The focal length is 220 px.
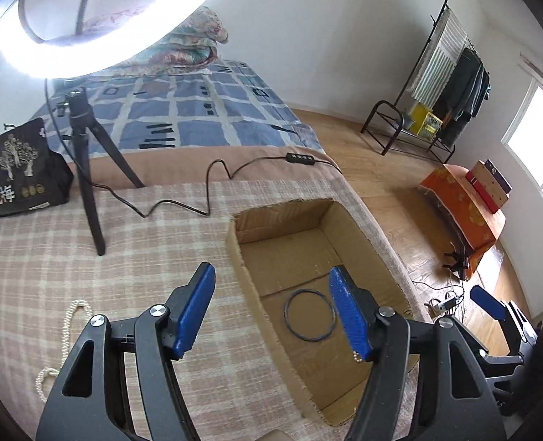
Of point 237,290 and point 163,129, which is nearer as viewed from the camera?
point 237,290

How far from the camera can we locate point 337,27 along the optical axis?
1.05 m

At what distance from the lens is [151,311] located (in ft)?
0.23

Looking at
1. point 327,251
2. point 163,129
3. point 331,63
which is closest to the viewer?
point 327,251

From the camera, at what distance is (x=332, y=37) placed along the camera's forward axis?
1119 mm

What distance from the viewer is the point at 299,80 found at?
1.38 metres

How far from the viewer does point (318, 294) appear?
0.904 ft

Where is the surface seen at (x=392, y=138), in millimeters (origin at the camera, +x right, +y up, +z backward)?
(932, 623, -1425)

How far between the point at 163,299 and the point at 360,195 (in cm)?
104.2

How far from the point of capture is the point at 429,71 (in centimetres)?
106.8

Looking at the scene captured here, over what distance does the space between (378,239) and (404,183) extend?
1271 millimetres

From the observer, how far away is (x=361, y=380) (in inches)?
8.13

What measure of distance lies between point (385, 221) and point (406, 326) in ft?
3.49

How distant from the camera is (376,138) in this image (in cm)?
171.6

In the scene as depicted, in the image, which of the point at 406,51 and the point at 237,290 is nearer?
the point at 237,290

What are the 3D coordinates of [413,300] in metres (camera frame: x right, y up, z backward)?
(0.241, -0.139, -0.299)

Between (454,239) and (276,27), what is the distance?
186.4 cm

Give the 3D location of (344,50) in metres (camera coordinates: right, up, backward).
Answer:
(0.557, 1.275, -1.217)

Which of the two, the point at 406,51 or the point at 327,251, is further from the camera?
the point at 406,51

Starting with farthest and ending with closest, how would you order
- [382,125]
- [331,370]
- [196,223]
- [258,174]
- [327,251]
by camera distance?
[382,125]
[258,174]
[327,251]
[196,223]
[331,370]

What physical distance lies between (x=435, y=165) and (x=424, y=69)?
1350 millimetres

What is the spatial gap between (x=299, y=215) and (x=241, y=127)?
0.34 meters

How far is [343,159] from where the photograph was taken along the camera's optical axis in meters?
1.25
